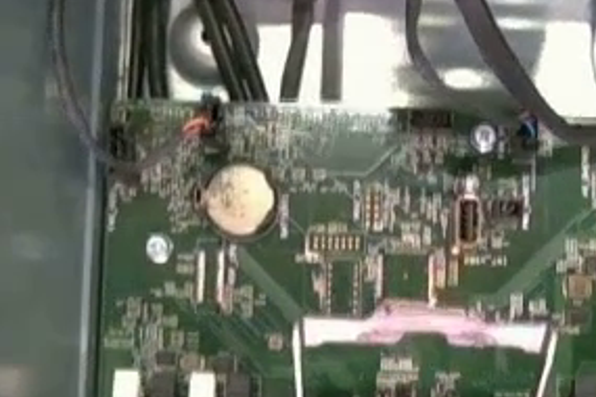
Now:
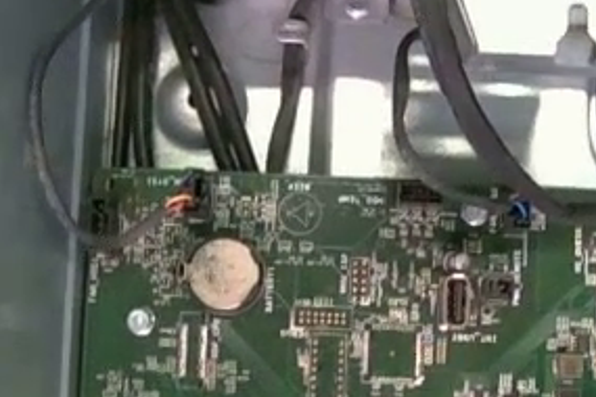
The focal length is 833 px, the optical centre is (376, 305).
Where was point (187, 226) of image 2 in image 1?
[202, 156]
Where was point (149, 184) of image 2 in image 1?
[165, 115]
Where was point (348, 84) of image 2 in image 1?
[356, 20]
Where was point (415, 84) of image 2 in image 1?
[424, 18]
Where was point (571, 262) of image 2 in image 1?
[579, 185]
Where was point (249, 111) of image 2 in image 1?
[261, 48]
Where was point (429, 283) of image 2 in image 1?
[440, 207]
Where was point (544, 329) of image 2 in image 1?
[553, 251]
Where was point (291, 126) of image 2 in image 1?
[302, 61]
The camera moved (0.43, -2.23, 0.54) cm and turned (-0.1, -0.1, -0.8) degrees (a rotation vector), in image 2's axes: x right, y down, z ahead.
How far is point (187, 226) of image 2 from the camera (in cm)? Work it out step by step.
In image 1: (202, 156)
Lens distortion: small
With the camera's turn undone = (202, 156) rotated by (0.1, 0.1, 0.8) degrees = (206, 152)
Shift in y = 152 - 226 = -74 px
Pixels from centre = 152 - 305 = -153 px
Depth = (focal length * move down - pixels from centre * move ahead) / shift = (833 * (-2.23) - (-153) * 0.54) / (-74) = (-1857.59 - (-82.62)) / (-74) = -1774.97 / (-74) = 24.0 cm
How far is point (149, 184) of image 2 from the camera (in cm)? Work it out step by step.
In image 1: (165, 115)
Lens distortion: small
With the camera's turn undone = (165, 115) rotated by (0.1, 0.1, 0.8) degrees = (169, 111)
Shift in y = 111 - 184 = -73 px
Pixels from centre = 111 - 305 = -194 px
Depth = (focal length * move down - pixels from centre * move ahead) / shift = (833 * (-2.23) - (-194) * 0.54) / (-73) = (-1857.59 - (-104.76)) / (-73) = -1752.83 / (-73) = 24.0 cm
